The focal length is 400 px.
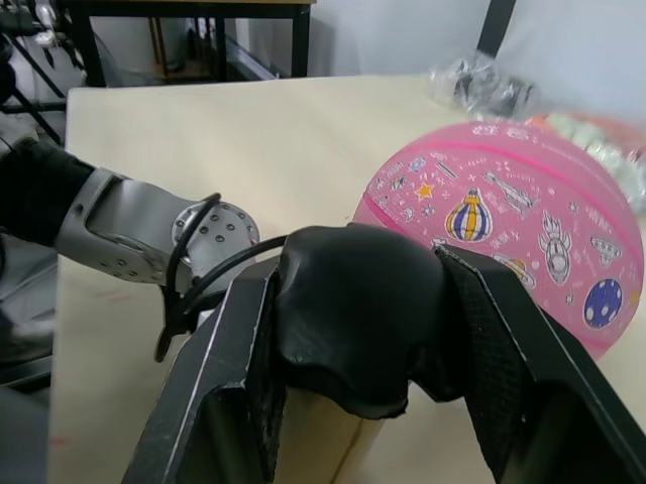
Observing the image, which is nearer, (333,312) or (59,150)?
(333,312)

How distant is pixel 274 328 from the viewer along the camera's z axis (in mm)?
70

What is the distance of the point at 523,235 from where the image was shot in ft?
0.62

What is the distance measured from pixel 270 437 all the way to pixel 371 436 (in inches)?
1.51

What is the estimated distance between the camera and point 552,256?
18.9cm

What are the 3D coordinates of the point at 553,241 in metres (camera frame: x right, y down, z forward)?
(0.111, 0.001, 0.189)

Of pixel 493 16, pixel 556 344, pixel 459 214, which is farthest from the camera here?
pixel 493 16

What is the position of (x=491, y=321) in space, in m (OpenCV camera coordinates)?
(0.029, 0.014, 0.068)

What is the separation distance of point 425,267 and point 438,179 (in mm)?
145

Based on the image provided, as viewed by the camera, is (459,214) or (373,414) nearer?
(373,414)

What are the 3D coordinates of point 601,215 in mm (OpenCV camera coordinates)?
(138, -12, 195)

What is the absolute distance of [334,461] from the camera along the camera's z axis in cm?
10.2

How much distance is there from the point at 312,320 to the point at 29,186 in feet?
0.79

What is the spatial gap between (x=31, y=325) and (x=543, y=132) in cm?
126.1

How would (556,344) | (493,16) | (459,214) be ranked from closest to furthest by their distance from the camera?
1. (556,344)
2. (459,214)
3. (493,16)

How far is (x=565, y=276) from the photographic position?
0.19m

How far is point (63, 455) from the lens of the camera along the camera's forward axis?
0.23m

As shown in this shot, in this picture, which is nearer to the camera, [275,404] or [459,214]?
[275,404]

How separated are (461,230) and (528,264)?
35mm

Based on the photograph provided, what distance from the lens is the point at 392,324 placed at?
0.229 feet

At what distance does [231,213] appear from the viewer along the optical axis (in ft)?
0.90

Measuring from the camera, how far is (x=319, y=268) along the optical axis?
2.95 inches

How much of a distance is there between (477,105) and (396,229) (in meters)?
0.59
